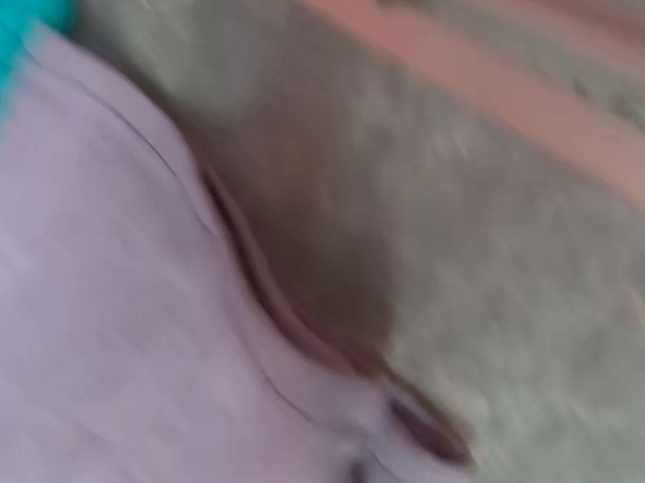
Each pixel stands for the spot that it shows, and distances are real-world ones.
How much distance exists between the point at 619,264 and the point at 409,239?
0.169 feet

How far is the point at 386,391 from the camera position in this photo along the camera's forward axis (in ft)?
0.525

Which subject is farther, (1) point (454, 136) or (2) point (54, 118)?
(2) point (54, 118)

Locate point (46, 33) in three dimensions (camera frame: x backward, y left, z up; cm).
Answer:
(-20.0, 11.7, 8.2)

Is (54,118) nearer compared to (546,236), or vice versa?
(546,236)

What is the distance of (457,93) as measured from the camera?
15.8 centimetres

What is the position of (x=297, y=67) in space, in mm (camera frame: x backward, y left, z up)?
(-174, 10, 54)

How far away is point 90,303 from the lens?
201mm

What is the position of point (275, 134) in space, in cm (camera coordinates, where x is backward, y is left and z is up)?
(-17.6, 1.8, 3.5)

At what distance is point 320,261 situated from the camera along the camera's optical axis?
6.64 inches

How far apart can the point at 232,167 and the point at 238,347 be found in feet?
0.199

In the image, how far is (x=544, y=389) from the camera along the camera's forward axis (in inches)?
5.78

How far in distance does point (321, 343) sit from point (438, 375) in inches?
1.43

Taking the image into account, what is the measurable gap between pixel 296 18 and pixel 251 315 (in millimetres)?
96

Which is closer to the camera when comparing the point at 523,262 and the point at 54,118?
the point at 523,262

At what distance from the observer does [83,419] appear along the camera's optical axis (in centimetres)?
20.0

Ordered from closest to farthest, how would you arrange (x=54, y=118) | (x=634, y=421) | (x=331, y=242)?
(x=634, y=421) < (x=331, y=242) < (x=54, y=118)

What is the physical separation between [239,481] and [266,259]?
75 millimetres

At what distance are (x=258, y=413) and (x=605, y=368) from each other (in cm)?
10.1

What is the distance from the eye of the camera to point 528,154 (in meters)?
0.151

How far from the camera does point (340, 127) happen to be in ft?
0.554

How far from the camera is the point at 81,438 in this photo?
200mm

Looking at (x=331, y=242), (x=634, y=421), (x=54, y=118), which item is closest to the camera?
(x=634, y=421)
